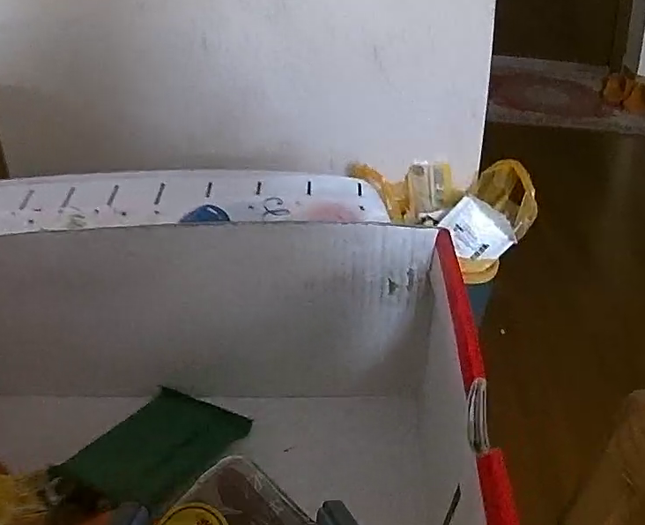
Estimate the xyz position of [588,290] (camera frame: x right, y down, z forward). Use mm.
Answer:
(672, 52, 1572)

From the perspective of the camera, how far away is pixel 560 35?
2.616m

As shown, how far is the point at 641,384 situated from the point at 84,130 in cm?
126.9

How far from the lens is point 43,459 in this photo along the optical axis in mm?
301

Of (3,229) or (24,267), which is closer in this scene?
(24,267)

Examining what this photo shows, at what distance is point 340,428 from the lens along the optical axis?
321 mm

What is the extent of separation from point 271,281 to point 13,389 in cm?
16.3

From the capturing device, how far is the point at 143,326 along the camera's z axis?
307 millimetres

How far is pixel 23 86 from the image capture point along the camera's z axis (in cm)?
110.9

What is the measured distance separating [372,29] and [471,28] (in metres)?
0.174

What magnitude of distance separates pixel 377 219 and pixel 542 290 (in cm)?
121.6

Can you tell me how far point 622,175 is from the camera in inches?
80.40

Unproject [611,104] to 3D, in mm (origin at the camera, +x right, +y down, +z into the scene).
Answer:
(1182, -666, 2458)

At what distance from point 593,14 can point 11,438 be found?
2868 mm

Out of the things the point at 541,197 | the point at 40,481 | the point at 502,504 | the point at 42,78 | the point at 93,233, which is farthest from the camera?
the point at 541,197

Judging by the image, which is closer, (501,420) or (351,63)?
(351,63)

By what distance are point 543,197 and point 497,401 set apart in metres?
0.839

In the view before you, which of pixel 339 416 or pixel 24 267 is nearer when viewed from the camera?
pixel 24 267

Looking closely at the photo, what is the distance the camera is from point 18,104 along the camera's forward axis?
3.700ft

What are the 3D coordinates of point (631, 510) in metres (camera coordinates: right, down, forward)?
(0.192, 0.140, 0.348)

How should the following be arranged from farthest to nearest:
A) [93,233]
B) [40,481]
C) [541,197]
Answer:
[541,197]
[93,233]
[40,481]

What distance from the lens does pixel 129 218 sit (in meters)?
0.464

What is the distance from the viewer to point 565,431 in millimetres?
1227
